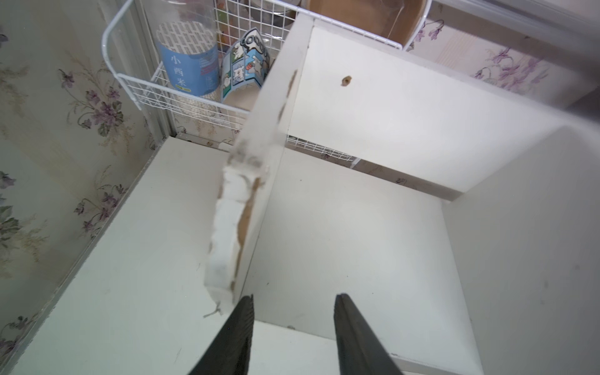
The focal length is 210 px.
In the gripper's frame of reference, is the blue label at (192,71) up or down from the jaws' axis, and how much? up: 8.8 centimetres
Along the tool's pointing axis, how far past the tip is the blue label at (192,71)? 18.6 centimetres
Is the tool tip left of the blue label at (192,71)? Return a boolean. false
